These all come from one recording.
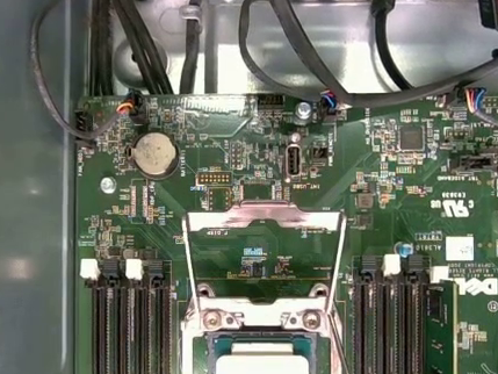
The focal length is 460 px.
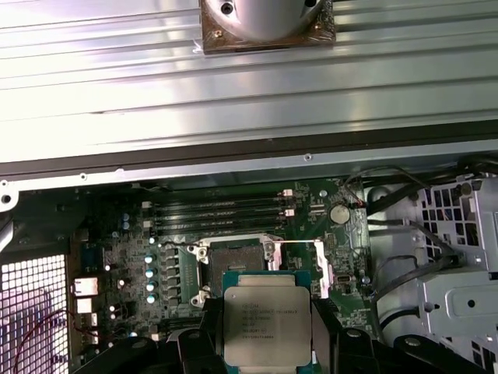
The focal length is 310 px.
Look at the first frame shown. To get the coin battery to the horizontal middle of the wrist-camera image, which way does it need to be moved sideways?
right

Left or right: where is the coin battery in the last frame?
right

